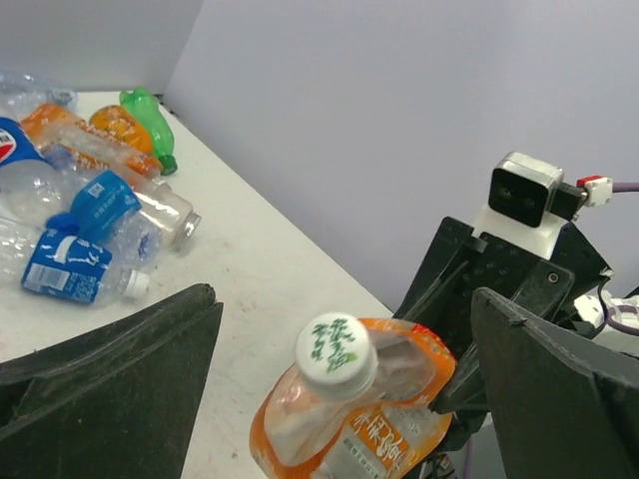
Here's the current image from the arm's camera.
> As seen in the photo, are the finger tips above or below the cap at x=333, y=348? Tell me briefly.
The finger tips appear above the cap at x=333, y=348 in the photo.
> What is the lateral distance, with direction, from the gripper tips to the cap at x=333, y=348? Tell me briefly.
Looks like 3 mm left.
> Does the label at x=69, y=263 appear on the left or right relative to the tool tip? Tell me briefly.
Left, judging by the image.
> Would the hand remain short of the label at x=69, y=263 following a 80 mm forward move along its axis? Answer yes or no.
yes
